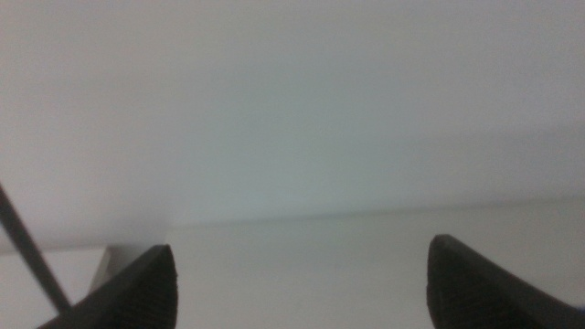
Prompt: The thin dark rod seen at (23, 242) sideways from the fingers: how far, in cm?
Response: left by 28.6 cm

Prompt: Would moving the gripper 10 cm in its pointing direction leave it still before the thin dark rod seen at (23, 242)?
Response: yes

